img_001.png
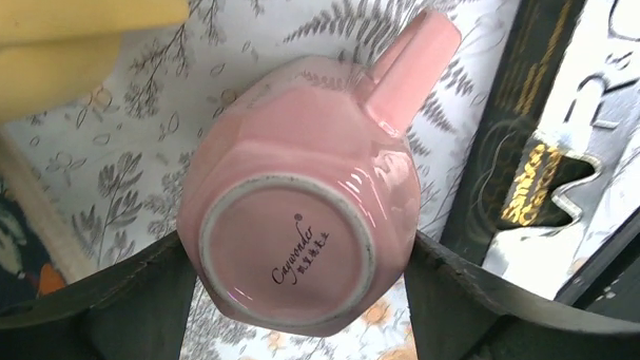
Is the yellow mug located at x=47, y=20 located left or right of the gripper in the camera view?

left

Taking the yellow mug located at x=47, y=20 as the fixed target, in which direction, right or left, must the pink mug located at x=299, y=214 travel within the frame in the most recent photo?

left

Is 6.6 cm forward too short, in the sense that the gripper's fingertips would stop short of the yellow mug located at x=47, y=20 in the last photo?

No

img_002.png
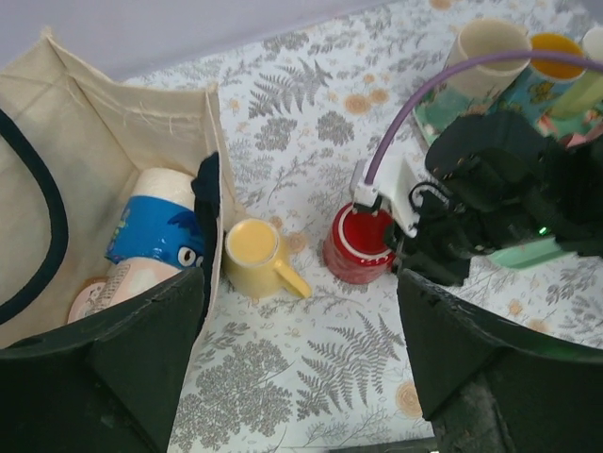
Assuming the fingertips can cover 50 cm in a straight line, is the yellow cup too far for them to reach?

No

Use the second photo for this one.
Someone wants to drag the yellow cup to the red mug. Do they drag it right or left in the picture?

right

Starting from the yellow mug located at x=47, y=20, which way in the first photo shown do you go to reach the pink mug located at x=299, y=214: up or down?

down

